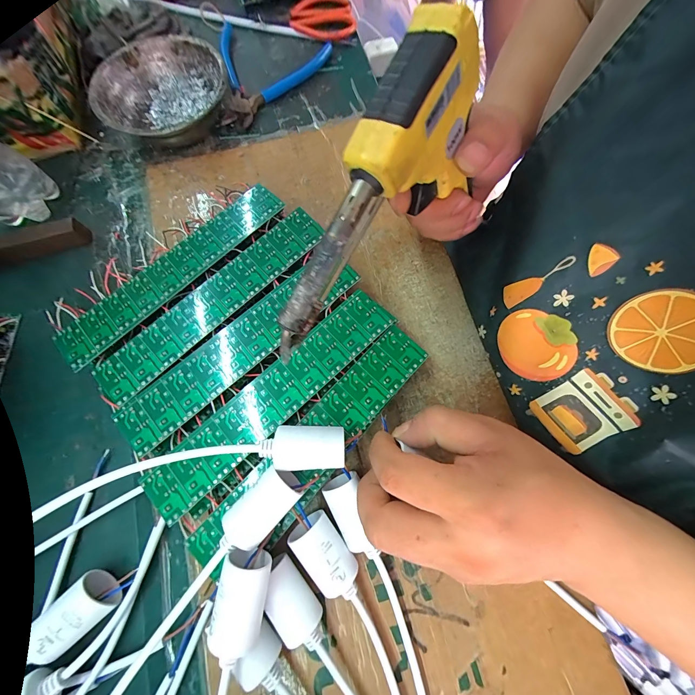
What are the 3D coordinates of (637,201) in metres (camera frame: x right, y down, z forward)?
(0.154, -0.078, 0.161)

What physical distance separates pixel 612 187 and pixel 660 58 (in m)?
0.05

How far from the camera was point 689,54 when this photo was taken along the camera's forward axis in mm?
136

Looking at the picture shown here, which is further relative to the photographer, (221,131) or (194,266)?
(221,131)

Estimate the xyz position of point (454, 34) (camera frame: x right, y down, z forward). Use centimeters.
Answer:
(4.7, -13.8, 13.4)

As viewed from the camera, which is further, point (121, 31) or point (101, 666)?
point (121, 31)

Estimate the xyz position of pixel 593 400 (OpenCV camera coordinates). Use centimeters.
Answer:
(15.8, 3.4, 19.4)

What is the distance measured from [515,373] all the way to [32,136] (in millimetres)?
493

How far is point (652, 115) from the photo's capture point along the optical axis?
148mm

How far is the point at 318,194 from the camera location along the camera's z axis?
0.976 ft

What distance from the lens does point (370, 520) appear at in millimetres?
161

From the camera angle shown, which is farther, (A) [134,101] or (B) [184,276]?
(A) [134,101]

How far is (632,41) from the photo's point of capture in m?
0.15

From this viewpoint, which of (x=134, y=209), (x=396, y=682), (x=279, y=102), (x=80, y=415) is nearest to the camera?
(x=396, y=682)

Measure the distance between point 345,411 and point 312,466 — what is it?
4.6cm

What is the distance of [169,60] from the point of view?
1.032 feet

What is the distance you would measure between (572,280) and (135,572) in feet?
1.14

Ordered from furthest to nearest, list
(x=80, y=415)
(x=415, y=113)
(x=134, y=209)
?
(x=134, y=209), (x=80, y=415), (x=415, y=113)

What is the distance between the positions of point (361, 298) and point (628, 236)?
0.16m

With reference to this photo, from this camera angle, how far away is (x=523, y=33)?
0.831 ft

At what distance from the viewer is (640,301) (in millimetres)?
171

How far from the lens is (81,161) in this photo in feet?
1.03

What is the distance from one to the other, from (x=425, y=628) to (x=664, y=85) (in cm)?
33.3
